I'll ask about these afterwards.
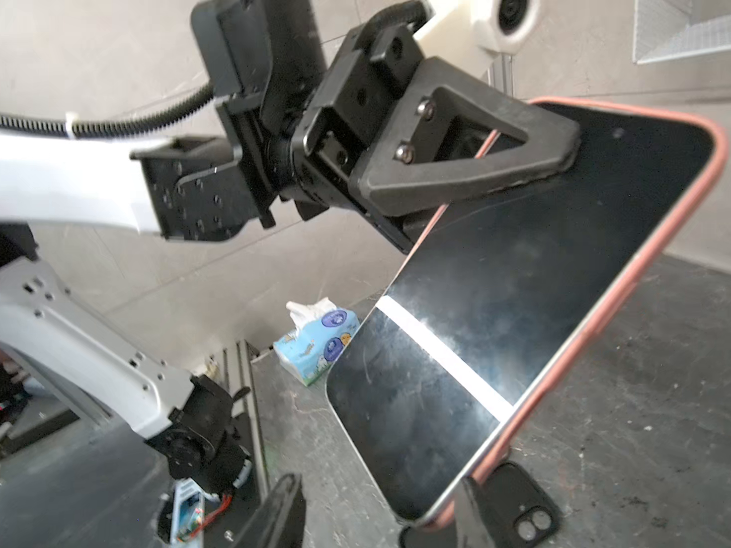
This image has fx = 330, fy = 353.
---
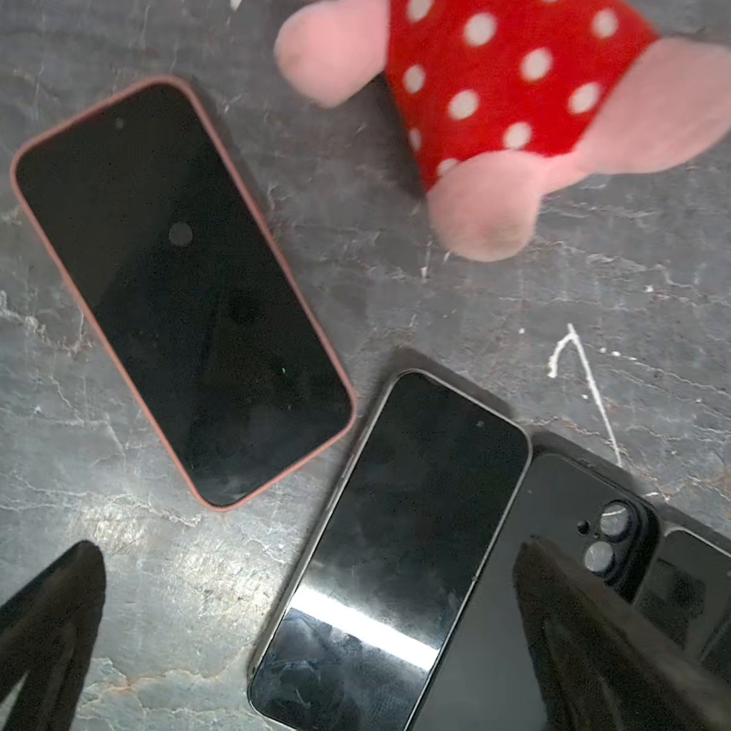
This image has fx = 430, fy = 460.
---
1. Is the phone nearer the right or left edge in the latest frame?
left
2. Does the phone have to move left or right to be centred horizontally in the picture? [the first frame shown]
left
